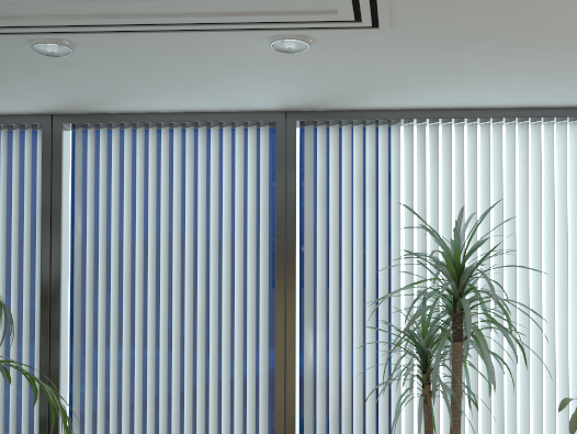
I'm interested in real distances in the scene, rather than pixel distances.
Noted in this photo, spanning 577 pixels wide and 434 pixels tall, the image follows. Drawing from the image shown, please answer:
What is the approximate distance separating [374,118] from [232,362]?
5.94 ft

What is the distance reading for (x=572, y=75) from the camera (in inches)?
217

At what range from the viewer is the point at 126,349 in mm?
6321

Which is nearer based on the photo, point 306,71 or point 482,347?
point 482,347

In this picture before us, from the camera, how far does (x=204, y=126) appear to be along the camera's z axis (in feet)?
21.3

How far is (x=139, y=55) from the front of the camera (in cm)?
536

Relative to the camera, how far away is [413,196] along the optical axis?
20.5 ft

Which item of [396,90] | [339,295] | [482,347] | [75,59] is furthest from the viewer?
[339,295]

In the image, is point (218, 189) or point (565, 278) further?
point (218, 189)

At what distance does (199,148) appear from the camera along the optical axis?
6.50 m

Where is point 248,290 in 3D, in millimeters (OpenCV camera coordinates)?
(-259, 478, 6309)

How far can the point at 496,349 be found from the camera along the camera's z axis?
6.04 m

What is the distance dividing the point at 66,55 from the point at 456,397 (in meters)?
2.73

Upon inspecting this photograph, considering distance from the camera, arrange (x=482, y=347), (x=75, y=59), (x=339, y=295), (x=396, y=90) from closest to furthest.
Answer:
1. (x=482, y=347)
2. (x=75, y=59)
3. (x=396, y=90)
4. (x=339, y=295)

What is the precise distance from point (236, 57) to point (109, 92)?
3.46 feet

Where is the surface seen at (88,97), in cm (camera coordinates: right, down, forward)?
(-121, -71, 614)

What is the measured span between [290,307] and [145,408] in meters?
1.17

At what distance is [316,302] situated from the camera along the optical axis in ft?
20.6

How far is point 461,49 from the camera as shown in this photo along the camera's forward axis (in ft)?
16.9

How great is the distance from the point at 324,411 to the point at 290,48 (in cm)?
231

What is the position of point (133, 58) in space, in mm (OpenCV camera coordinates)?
(-821, -830, 5419)

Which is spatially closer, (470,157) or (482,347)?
(482,347)

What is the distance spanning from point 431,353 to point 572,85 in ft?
6.11
